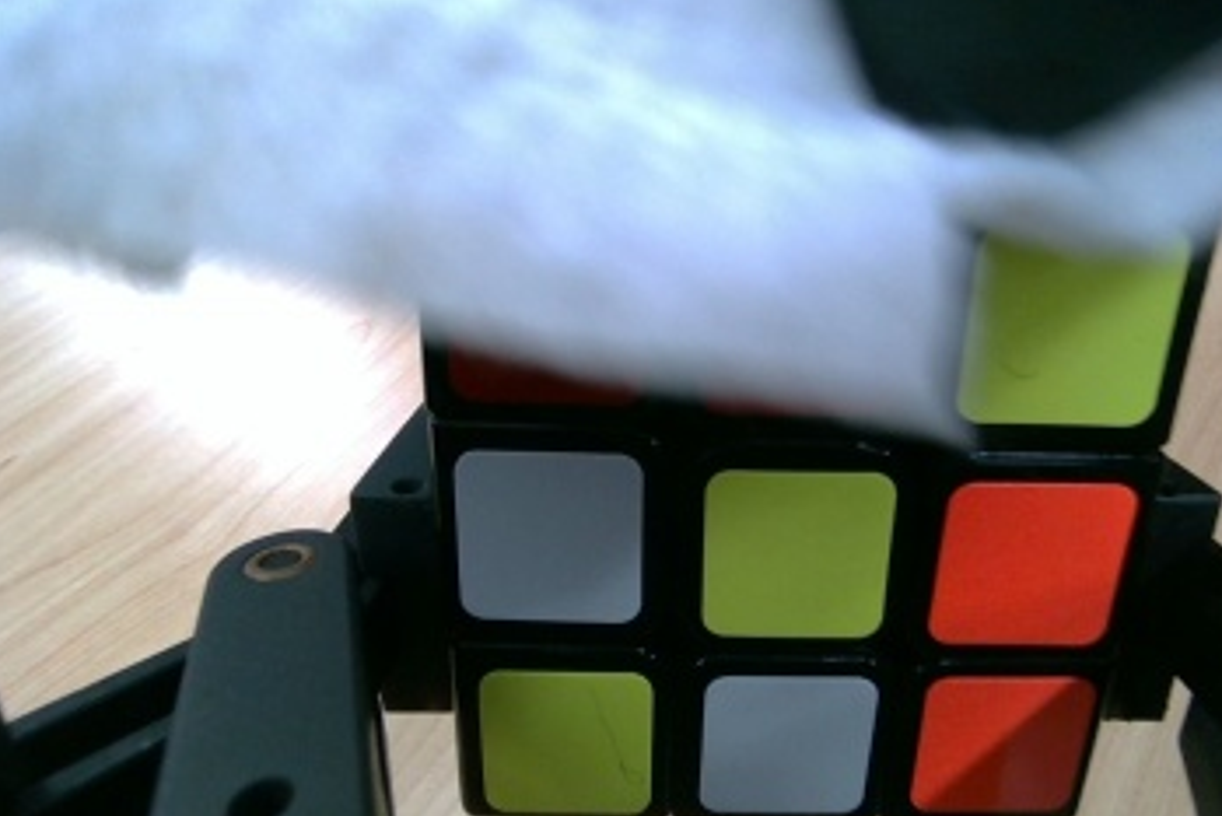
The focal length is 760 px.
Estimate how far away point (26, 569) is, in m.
0.23
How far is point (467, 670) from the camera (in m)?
0.07
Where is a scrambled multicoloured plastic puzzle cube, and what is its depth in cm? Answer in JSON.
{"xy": [786, 621], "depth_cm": 7.2}
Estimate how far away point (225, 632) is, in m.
0.06
